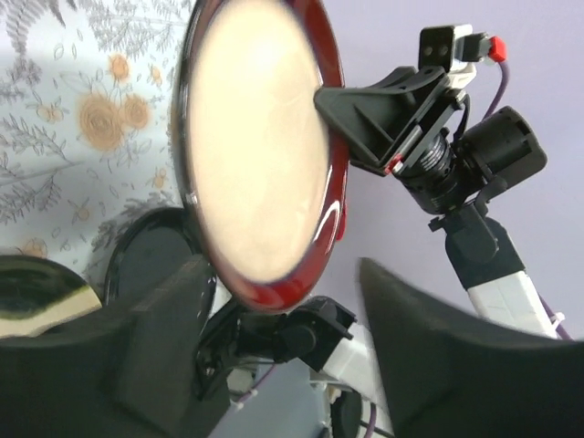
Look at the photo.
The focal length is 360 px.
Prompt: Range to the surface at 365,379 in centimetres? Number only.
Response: 40.0

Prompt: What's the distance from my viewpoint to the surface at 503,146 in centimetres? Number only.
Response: 32.8

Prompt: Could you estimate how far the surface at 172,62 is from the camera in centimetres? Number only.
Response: 37.0

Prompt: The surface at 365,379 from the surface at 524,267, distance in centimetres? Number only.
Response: 20.1

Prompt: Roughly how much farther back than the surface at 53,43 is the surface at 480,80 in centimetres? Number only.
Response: 27.8

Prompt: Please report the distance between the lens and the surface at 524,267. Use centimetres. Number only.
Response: 33.2

